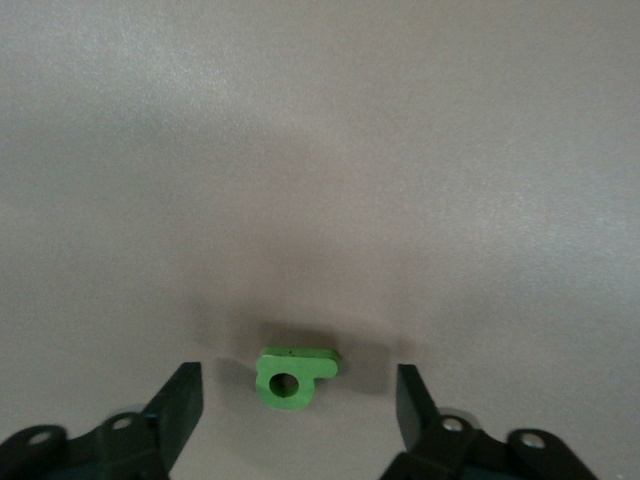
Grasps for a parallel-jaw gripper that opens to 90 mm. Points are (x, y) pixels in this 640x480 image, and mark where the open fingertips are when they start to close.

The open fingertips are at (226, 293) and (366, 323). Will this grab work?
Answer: No

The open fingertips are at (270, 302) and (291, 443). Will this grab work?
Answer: Yes

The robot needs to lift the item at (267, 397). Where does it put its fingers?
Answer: [[299, 426], [300, 323]]

